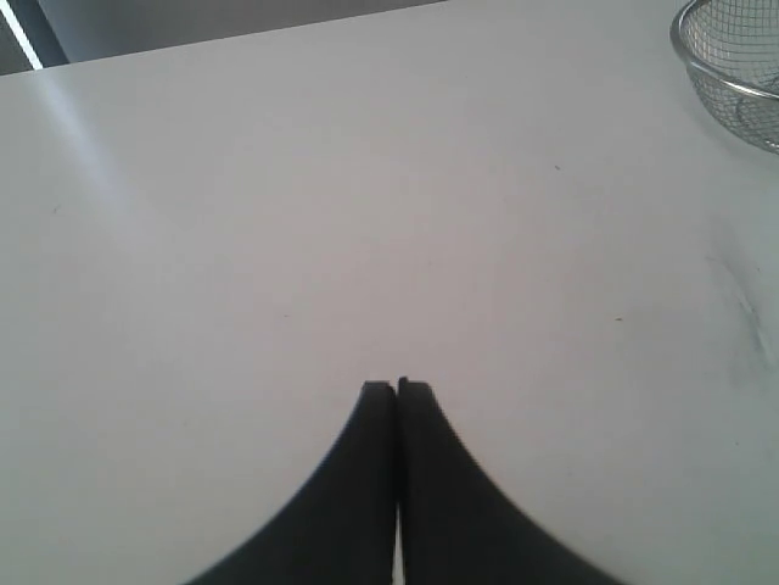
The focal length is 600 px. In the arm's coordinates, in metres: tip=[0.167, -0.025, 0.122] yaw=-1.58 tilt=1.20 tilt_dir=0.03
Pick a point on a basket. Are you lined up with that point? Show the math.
Basket: at (726, 39)
Going straight down, the gripper lands: below the image
Offset right in the image ≈ 0.228 m
Offset up in the image ≈ 0.355 m
Image right, in the arm's axes = (cos(yaw), sin(yaw)) = (cos(-1.58), sin(-1.58)) = (-0.009, -1.000)
Image up, in the arm's axes = (-sin(yaw), cos(yaw)) = (1.000, -0.009)
Move = offset right · image right + offset up · image up = 0.228 · (-0.009, -1.000) + 0.355 · (1.000, -0.009) = (0.353, -0.231) m
Target = tip + move = (0.167, -0.025) + (0.353, -0.231) = (0.520, -0.256) m
Length of the move = √(0.353² + (-0.231)²) = 0.422 m
Lined up (within 0.02 m)? 0.422 ≥ 0.02, so no
